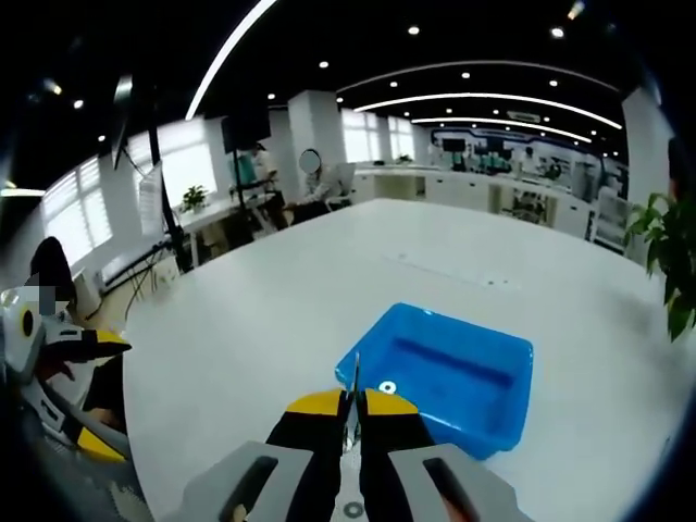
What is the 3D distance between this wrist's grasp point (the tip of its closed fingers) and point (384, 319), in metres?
0.126

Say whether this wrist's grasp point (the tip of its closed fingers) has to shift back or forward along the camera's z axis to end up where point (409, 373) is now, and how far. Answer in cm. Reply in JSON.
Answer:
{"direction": "forward", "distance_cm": 10.6}

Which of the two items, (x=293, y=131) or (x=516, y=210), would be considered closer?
(x=516, y=210)

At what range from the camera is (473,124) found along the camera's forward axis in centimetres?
416.5

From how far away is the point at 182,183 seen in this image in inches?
123.50

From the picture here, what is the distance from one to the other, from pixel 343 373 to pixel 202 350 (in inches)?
9.49

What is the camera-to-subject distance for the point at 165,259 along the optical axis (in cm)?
44.9

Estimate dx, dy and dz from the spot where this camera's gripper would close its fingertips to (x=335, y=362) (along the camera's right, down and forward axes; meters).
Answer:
(-0.022, 0.037, 0.134)

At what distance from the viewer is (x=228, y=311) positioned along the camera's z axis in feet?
1.214

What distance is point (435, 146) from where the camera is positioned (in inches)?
188.85

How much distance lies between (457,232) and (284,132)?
4869 millimetres

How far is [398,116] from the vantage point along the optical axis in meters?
4.982

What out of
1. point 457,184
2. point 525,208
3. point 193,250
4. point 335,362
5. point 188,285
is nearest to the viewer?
point 335,362

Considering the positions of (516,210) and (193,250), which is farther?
(516,210)

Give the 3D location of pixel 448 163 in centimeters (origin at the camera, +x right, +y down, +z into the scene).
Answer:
(229.9, -272.0, 457.9)

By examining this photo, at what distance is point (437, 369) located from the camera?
229 millimetres

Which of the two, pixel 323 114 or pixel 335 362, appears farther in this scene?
pixel 323 114

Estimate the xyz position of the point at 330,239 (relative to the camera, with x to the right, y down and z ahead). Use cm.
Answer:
(-5.8, -10.9, 62.9)

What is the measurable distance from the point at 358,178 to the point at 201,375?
126.10 inches

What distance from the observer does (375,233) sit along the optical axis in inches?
25.15

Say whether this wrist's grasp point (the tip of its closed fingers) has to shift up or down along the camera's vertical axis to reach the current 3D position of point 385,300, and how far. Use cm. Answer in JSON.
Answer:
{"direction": "up", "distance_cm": 2.8}

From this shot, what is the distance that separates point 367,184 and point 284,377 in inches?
122.06

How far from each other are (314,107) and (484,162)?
3.768m

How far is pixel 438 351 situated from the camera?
0.799ft

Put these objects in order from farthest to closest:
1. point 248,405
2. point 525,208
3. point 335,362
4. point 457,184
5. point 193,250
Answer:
point 525,208 → point 457,184 → point 193,250 → point 335,362 → point 248,405

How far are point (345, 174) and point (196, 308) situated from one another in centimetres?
218.4

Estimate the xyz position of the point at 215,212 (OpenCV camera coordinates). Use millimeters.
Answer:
(-1225, -604, 1770)
